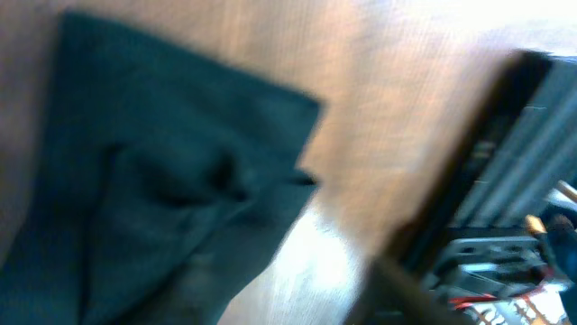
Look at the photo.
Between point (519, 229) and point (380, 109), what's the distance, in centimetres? 13.2
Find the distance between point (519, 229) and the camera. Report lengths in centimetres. 18.6
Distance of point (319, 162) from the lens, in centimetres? 15.5
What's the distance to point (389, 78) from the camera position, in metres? 0.133
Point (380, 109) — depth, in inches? 5.6
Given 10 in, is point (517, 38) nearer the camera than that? Yes.
